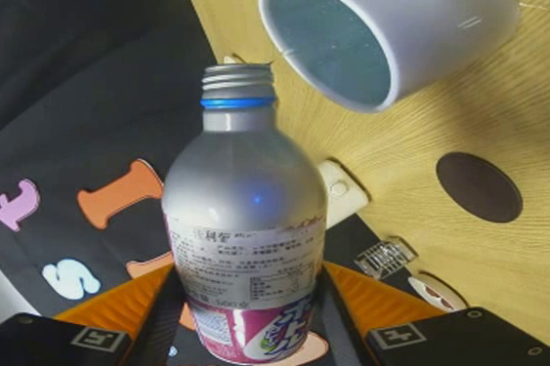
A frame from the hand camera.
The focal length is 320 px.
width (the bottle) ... 57 mm
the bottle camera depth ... 98 mm
